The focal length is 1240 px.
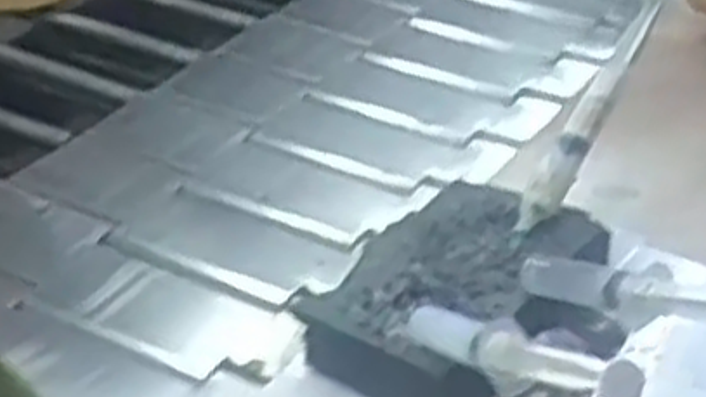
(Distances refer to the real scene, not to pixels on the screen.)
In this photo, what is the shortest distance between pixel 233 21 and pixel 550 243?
1.640 ft

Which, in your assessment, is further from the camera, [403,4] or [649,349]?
[403,4]

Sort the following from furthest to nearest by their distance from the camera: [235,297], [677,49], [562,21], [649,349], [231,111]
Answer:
[562,21] > [231,111] > [677,49] > [235,297] > [649,349]

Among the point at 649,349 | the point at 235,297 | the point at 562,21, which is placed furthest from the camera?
the point at 562,21

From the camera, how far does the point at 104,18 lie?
3.220 ft

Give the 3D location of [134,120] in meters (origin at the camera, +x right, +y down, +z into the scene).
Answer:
(-0.141, -0.051, 0.854)

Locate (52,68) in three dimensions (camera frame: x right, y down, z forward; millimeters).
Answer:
(-208, -91, 926)

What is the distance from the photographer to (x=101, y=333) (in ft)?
2.19

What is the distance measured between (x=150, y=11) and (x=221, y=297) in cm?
38.5

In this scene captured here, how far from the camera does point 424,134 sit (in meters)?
0.81

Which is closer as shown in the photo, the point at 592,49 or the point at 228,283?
the point at 228,283

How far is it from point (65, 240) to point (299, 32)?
281 millimetres

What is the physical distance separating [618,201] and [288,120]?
0.28 meters

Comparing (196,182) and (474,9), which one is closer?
(196,182)

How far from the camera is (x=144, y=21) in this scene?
99.4cm

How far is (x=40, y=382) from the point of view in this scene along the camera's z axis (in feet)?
2.07

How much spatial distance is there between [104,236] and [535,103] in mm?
283

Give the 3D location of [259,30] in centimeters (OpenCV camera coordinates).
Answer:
(-6.7, -12.4, 94.6)

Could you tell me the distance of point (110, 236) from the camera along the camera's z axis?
741mm

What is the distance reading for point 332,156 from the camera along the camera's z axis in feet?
2.60

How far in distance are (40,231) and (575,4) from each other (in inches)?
17.52

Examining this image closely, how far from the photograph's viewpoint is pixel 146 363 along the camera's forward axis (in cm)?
64.5

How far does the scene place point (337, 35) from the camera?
936mm
